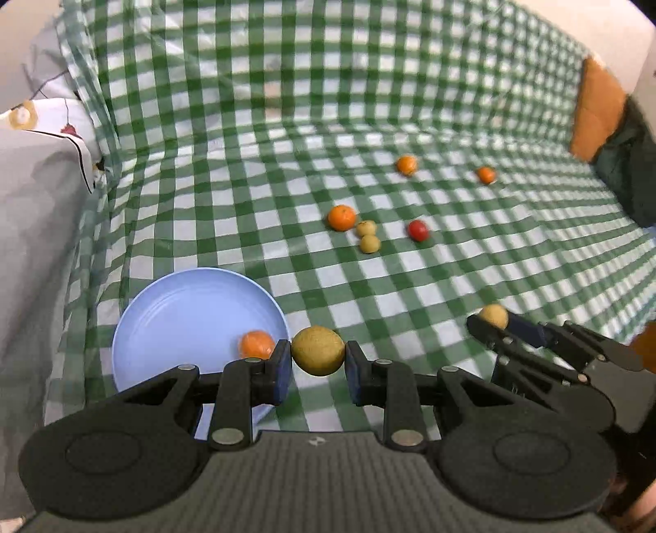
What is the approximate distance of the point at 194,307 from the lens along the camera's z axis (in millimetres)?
333

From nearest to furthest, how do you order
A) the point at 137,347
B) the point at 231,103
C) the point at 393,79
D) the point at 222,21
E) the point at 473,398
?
the point at 473,398 → the point at 137,347 → the point at 222,21 → the point at 231,103 → the point at 393,79

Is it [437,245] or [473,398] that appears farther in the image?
[437,245]

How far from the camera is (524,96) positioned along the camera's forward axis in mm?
621

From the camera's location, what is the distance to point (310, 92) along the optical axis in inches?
21.52

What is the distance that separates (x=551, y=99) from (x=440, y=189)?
67.0 centimetres

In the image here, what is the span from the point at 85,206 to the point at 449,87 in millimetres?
803

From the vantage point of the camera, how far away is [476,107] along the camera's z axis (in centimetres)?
63.3

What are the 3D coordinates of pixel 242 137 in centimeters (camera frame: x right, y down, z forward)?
(-15.1, -26.9, 54.4)

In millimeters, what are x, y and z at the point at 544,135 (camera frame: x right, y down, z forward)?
(746, -461, 727)

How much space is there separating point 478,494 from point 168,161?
1.961 ft

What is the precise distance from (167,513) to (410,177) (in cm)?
57.2

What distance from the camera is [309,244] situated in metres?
0.42

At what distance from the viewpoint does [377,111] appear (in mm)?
614

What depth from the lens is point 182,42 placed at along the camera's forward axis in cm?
39.3

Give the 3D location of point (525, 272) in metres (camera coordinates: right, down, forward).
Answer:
(0.346, -0.003, 0.427)

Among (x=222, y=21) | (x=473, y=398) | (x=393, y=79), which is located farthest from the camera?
(x=393, y=79)

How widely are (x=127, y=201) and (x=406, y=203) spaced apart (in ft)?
1.52

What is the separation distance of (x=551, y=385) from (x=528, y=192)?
0.61 meters

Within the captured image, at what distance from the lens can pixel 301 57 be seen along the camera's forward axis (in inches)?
19.12

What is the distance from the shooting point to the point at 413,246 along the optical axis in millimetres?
435

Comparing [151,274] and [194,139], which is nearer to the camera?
[151,274]

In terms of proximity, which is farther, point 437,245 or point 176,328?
point 437,245
